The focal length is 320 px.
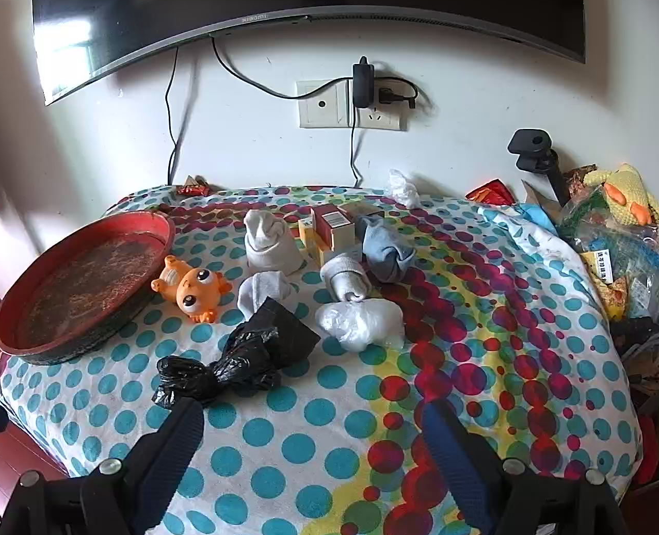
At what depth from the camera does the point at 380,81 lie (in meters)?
0.441

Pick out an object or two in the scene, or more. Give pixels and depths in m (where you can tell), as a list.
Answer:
- white rolled sock (267,245): 0.324 m
- blue sock (386,255): 0.312 m
- grey sock (345,276): 0.291 m
- knotted black plastic bag (233,363): 0.218 m
- crumpled clear plastic bag (360,325)

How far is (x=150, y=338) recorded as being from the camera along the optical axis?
0.939ft

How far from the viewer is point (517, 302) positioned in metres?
0.314

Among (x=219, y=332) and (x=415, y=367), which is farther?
(x=219, y=332)

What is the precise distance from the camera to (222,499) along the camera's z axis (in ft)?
0.535

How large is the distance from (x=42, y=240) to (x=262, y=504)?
112.4 centimetres

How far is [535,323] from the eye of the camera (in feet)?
0.950

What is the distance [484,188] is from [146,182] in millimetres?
682

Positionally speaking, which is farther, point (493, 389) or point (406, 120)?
point (406, 120)

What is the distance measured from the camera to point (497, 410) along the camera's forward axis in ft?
0.700

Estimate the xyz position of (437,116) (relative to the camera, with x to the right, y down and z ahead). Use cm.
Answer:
(18.1, -25.6, 46.7)

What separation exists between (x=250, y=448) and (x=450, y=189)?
519 millimetres

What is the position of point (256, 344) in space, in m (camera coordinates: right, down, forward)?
(-0.055, 0.057, 0.228)

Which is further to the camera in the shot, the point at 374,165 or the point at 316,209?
the point at 374,165

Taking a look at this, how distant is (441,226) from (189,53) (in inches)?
20.61

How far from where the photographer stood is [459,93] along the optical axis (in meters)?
0.435

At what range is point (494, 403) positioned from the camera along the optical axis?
0.219 metres
